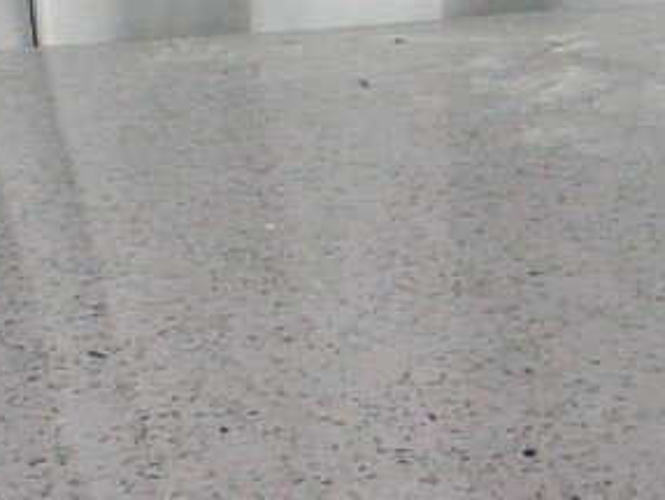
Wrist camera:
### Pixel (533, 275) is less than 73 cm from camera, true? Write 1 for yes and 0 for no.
1

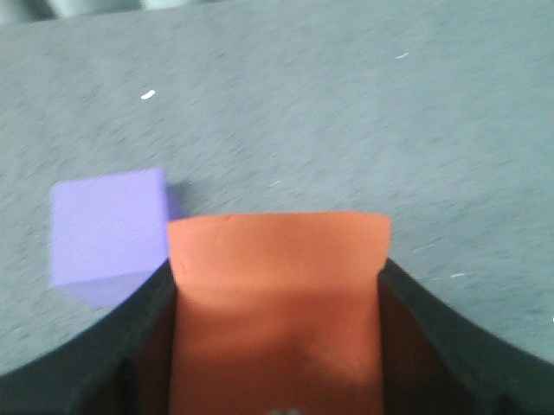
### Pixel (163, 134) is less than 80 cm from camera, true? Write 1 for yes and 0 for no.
1

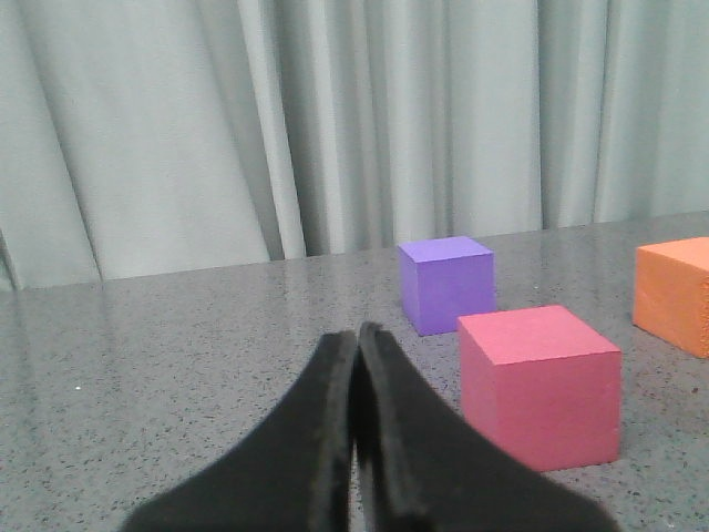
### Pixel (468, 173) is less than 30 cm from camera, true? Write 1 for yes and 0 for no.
0

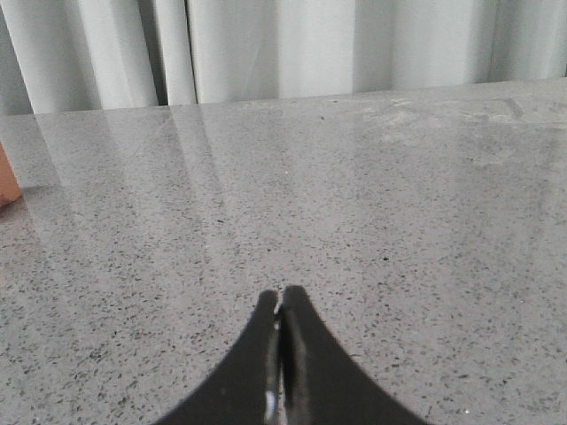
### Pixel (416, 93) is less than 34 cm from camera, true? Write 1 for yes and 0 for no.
0

